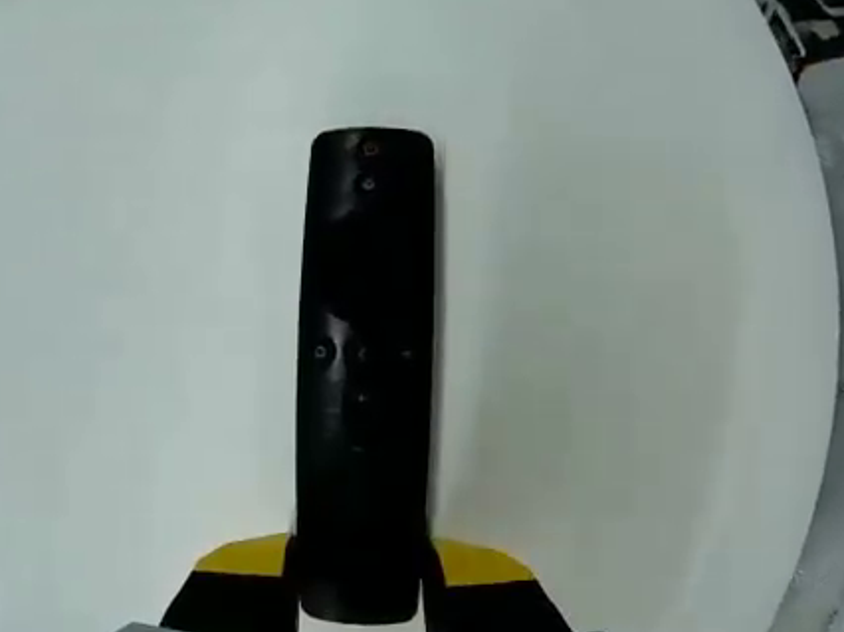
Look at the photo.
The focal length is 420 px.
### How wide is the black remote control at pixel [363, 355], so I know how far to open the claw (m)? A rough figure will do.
0.04 m.

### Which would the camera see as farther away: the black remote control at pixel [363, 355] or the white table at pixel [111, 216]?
The white table.

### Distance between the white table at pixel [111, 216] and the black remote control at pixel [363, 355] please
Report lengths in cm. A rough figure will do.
11 cm.

